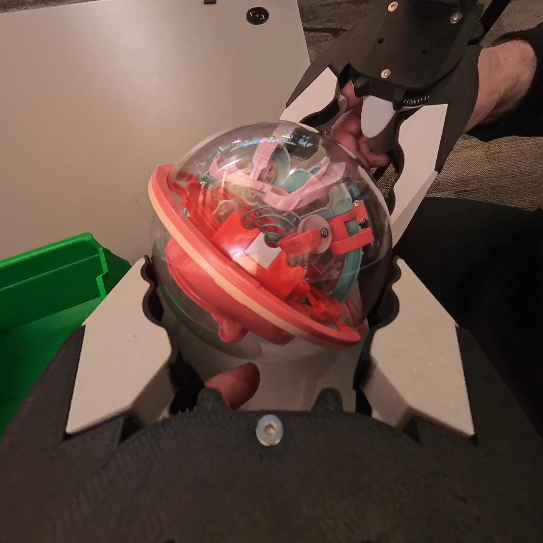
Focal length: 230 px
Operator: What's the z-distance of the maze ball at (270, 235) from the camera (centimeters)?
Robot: 10.0 centimeters
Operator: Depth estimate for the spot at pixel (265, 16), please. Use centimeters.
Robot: 34.2 centimeters
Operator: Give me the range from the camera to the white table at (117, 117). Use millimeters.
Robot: 312 millimeters
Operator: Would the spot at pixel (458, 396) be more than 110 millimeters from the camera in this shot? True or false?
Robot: false
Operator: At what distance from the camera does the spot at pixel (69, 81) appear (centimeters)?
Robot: 32.5 centimeters
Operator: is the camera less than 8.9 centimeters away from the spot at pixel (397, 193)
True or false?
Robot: false
